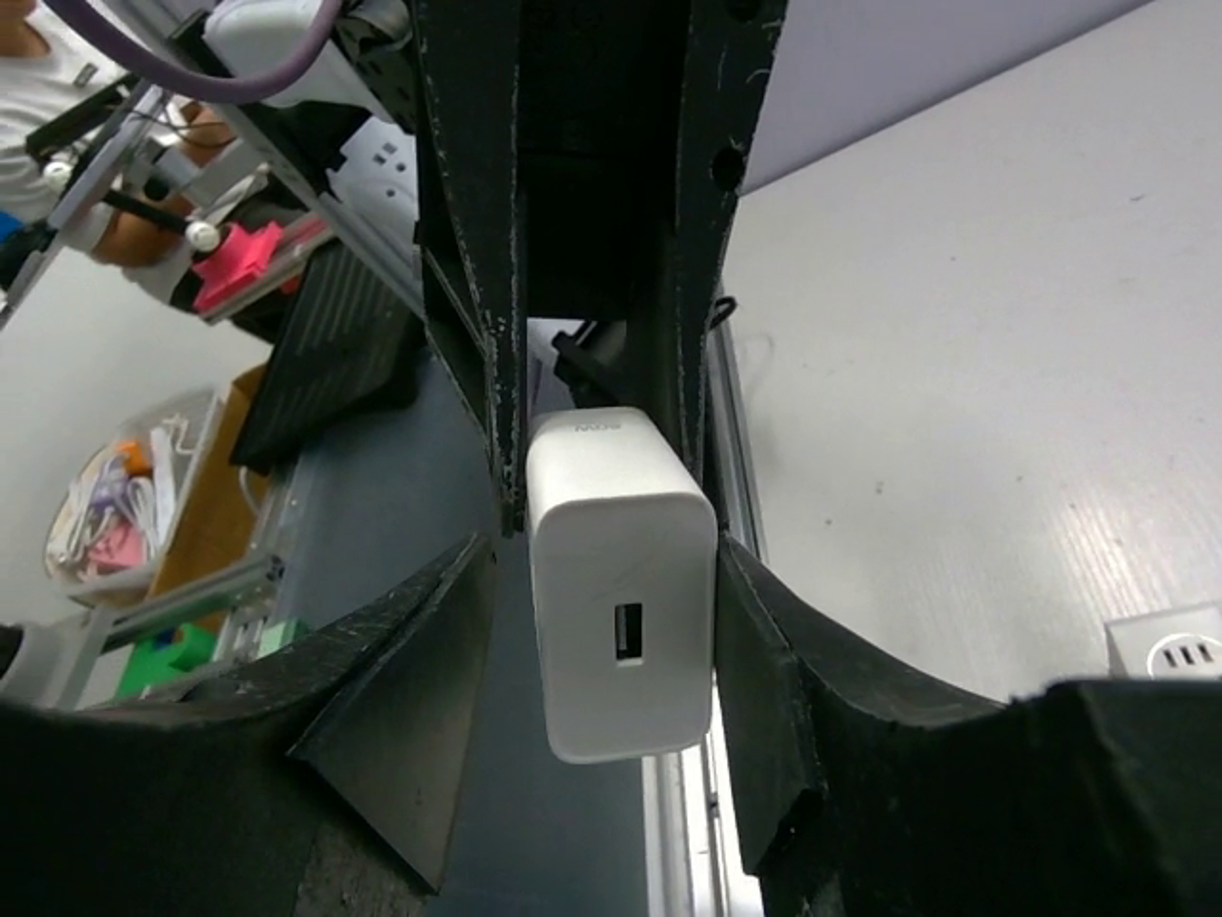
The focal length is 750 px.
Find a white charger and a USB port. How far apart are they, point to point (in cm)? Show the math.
White charger: at (621, 530), depth ≈ 12.5 cm
USB port: at (625, 612), depth ≈ 13.0 cm
Gap across the image ≈ 1.5 cm
Depth gap = 13.0 - 12.5 = 0.5 cm
Distance = √(gap across the image² + depth gap²) = √(1.5² + 0.5²) = 1.6 cm
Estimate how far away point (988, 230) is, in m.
0.58
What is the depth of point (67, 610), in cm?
120.7
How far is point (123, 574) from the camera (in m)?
1.11
